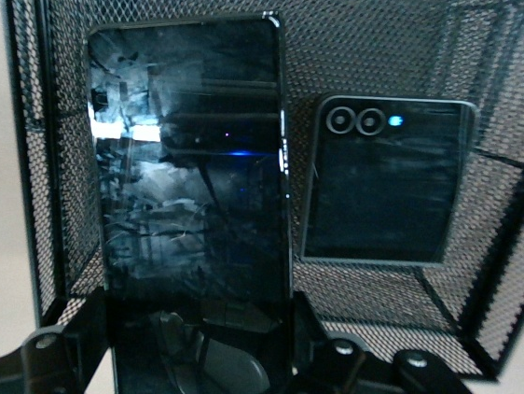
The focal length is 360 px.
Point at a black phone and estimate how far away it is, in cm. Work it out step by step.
Pixel: (388, 158)
Edges: (385, 262), (393, 98)
Span in pixels = sqrt((393 - 385)**2 + (262 - 98)**2) = 164 px
Actual span ~ 7.9 cm
Depth = focal length * actual span / span in pixels = 360 * 7.9 / 164 = 17.3 cm
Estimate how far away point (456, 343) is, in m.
0.207
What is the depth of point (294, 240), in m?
0.176
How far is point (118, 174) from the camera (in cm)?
13.3
